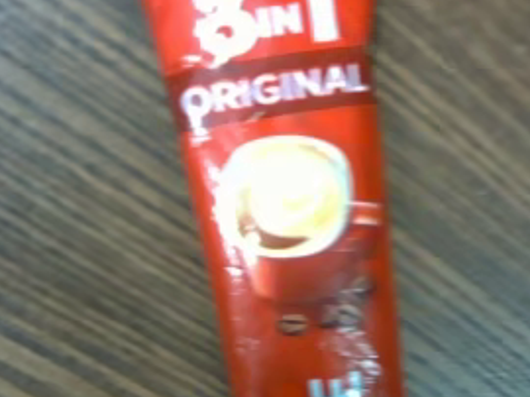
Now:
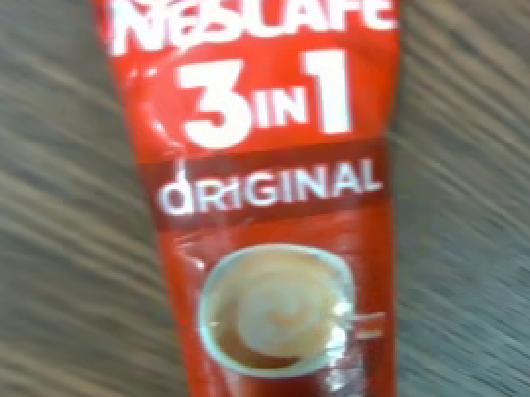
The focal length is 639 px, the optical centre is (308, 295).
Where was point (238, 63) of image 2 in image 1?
moved
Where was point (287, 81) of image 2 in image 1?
moved
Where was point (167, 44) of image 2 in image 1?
moved
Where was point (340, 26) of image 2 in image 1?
moved
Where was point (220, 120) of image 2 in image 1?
moved
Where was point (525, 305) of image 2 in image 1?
out of view
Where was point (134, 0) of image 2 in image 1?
moved
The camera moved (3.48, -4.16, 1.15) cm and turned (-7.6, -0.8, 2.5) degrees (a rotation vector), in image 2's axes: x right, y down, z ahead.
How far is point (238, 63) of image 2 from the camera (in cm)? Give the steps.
In image 1: it moved, so can't triangulate
Depth by eye ≈ 6.6 cm
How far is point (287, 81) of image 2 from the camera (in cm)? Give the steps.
In image 1: it moved, so can't triangulate
Depth by eye ≈ 6.7 cm
